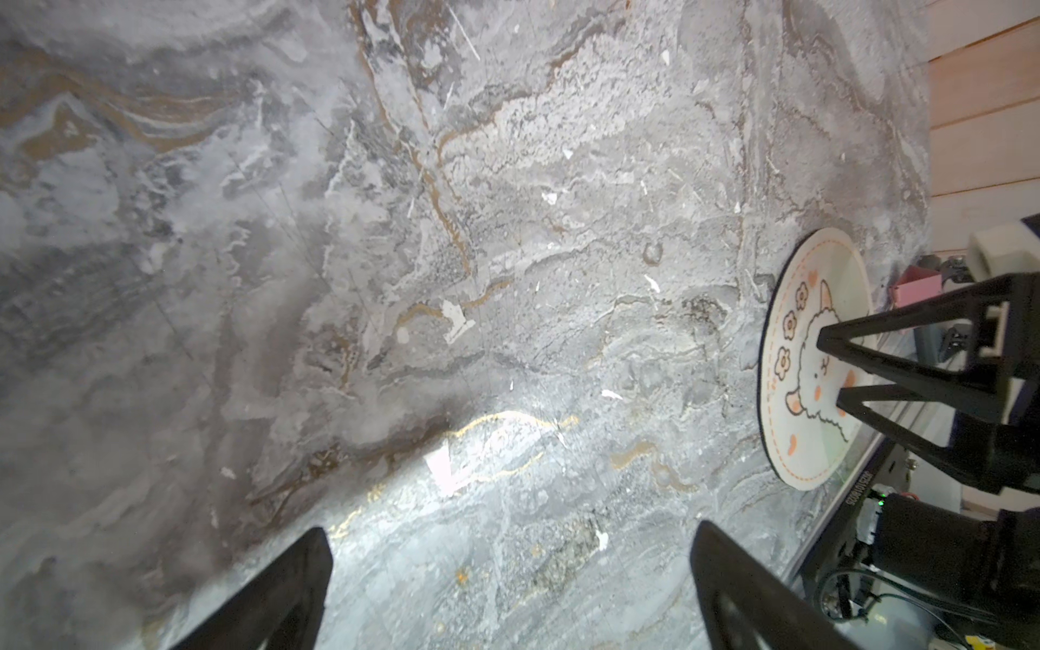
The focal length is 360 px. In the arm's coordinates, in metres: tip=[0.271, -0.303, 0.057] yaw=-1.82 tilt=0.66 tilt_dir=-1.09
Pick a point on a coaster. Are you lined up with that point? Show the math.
Coaster: pixel (821, 296)
Spot straight below the gripper: (454, 476)
Offset right in the picture ≈ 0.276 m
Offset up in the picture ≈ 0.065 m
Picture right, in the arm's axes = (cos(yaw), sin(yaw)) = (cos(-1.82), sin(-1.82)) = (-0.247, -0.969)
Picture up, in the arm's axes = (-sin(yaw), cos(yaw)) = (0.969, -0.247)
Move = offset right × picture right + offset up × picture up = 0.276 × (-0.247, -0.969) + 0.065 × (0.969, -0.247) = (-0.005, -0.283) m
Target = tip + move = (0.271, -0.303) + (-0.005, -0.283) = (0.266, -0.586) m
Distance to move = √((-0.005)² + (-0.283)²) = 0.283 m
Lined up (within 0.02 m)? 0.283 ≥ 0.02, so no
